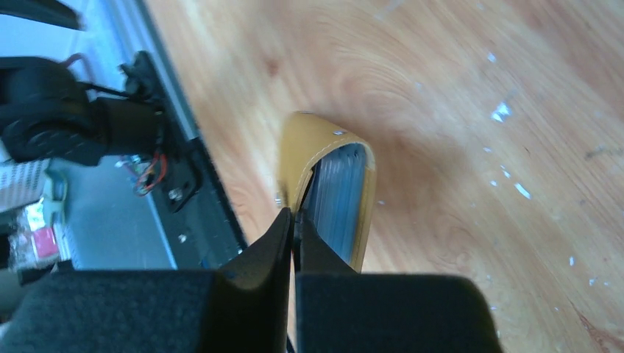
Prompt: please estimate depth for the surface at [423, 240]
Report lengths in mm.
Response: I'd say 191 millimetres.

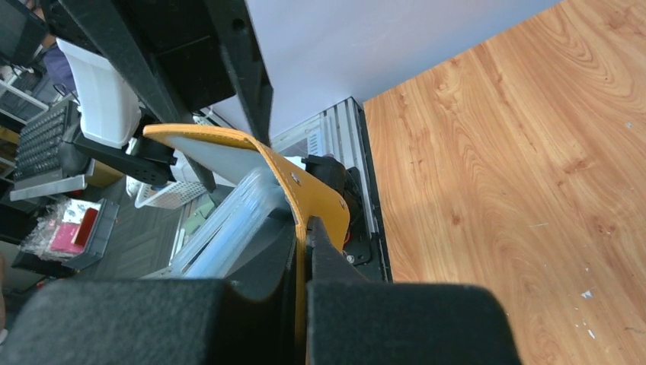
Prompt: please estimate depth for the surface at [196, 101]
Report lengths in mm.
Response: I'd say 228 millimetres.

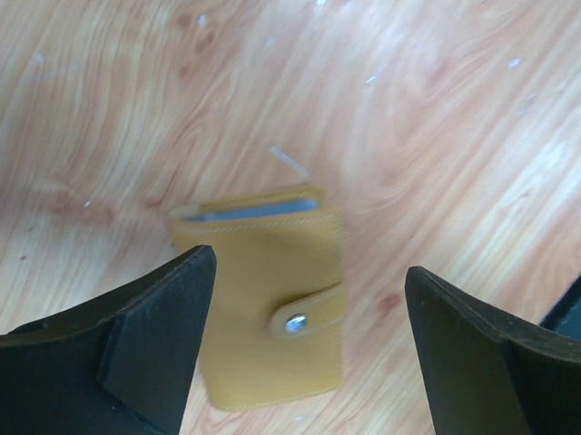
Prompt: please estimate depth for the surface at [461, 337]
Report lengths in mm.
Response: I'd say 92 millimetres.

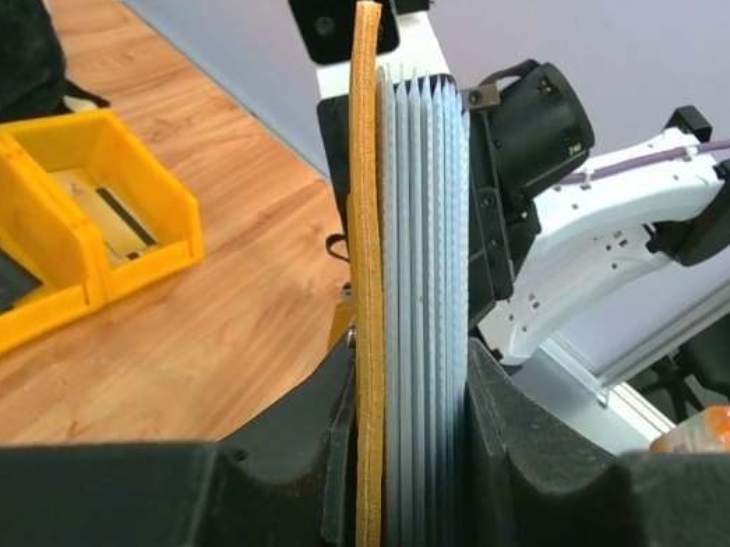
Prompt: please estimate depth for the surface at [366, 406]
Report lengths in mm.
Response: I'd say 95 millimetres.

